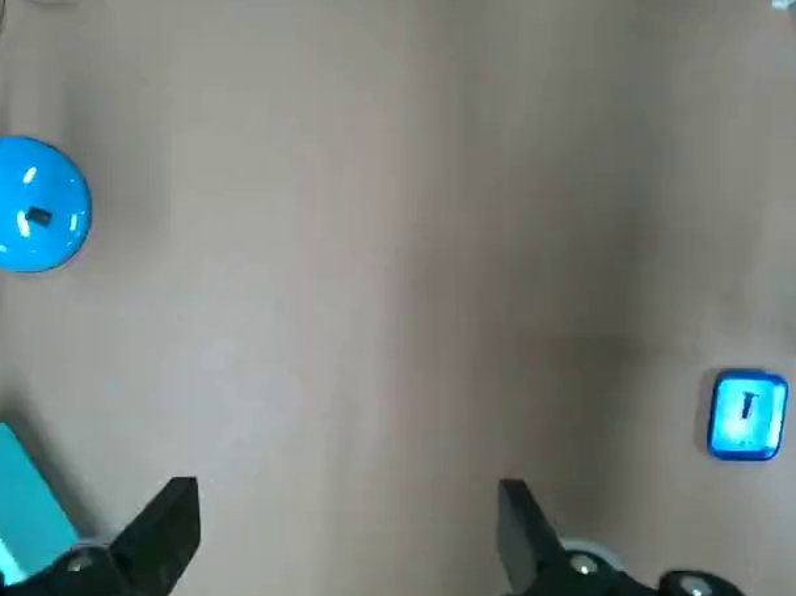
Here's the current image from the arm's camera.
L/R offset to the screw at column 695, row 586 from the tips in millimeters?
Answer:
Right: 65 mm.
